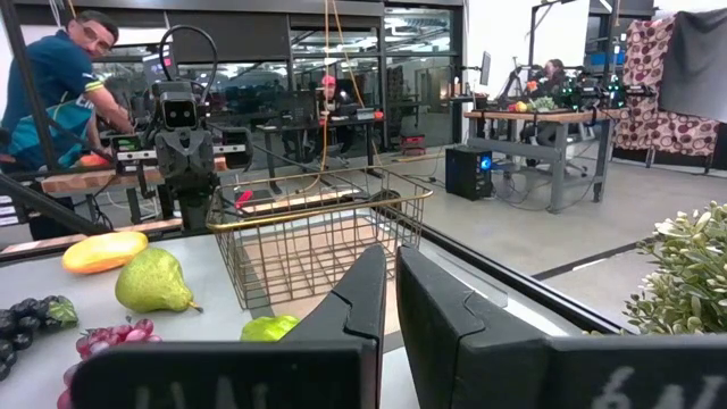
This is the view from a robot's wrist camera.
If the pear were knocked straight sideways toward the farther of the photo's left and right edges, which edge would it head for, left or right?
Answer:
right
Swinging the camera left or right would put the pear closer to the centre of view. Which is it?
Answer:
left
